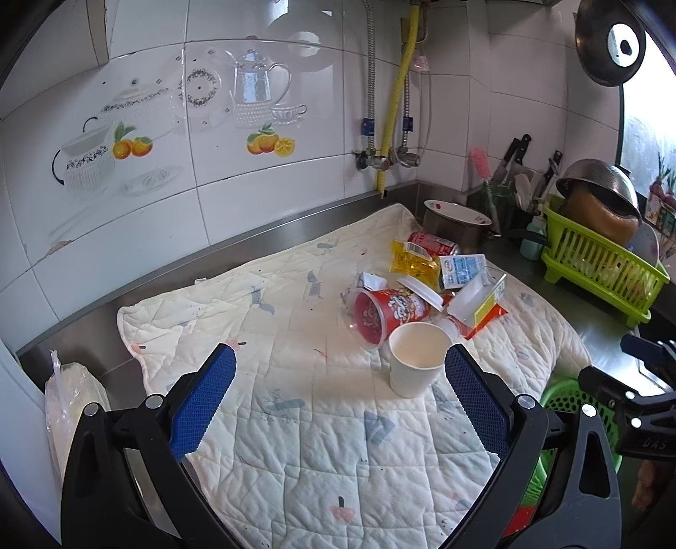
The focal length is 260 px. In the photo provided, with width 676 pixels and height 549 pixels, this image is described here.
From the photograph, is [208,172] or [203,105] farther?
[208,172]

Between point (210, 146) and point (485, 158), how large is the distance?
676mm

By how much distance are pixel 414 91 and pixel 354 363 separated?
2.337 ft

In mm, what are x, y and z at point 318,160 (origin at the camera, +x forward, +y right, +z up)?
(500, -45, 231)

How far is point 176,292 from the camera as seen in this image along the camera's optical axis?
35.2 cm

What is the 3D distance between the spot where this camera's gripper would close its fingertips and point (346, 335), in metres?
0.271

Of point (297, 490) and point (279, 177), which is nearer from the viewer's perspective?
point (297, 490)

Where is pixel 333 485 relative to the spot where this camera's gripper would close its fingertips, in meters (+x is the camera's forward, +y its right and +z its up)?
(0.075, -0.007, -0.188)

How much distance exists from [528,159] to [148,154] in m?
0.999

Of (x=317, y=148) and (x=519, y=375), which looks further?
(x=317, y=148)

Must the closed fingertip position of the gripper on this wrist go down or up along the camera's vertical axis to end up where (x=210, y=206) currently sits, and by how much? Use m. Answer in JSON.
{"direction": "up", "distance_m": 0.146}

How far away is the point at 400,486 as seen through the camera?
0.201 metres

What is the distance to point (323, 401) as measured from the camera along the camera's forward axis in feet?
0.982

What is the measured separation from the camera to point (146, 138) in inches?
10.10

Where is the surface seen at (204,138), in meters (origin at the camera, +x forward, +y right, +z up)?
(0.324, -0.211, 0.208)

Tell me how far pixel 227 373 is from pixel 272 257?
15.65 inches

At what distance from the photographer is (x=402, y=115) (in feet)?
1.872

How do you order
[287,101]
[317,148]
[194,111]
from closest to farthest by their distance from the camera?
[194,111] → [287,101] → [317,148]

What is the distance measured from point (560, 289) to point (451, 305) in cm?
38.0

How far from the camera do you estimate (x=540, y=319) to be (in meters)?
0.391

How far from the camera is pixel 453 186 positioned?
70.0 cm

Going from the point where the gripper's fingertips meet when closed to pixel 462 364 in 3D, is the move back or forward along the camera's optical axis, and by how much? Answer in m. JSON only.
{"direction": "back", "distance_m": 0.038}

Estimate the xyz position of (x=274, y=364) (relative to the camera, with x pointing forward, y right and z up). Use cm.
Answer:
(34.7, -9.3, -13.0)

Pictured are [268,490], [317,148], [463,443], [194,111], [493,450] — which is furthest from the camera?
[317,148]

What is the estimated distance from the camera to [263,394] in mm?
303

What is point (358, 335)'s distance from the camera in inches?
15.52

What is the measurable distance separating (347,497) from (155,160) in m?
0.491
